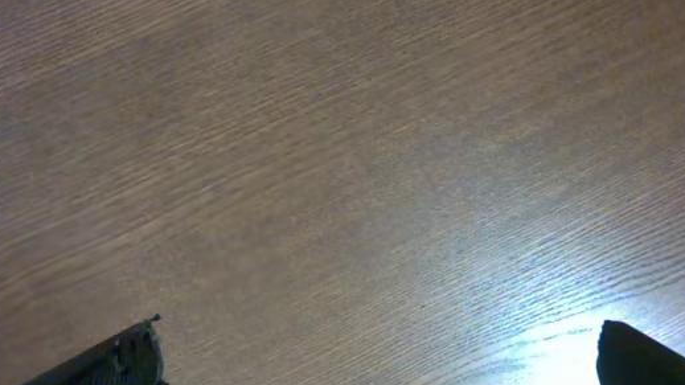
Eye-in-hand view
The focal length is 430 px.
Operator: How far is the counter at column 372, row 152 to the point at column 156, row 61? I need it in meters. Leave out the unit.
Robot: 0.129
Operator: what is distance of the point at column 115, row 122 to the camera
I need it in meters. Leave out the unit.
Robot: 0.241
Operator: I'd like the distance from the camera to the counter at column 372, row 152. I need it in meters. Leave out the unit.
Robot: 0.251
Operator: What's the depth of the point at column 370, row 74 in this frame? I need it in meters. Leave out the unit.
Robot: 0.248
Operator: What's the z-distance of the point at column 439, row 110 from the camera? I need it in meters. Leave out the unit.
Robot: 0.251
